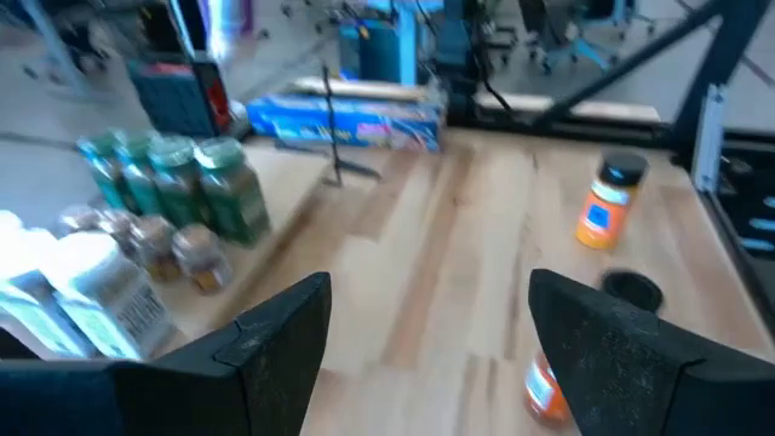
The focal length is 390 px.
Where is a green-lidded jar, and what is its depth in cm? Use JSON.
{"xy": [230, 181], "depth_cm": 37.5}
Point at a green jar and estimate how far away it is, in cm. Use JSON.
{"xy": [138, 173], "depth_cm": 39.2}
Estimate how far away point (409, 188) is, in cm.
58.9
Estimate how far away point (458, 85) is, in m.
0.690
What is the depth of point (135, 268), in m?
0.294
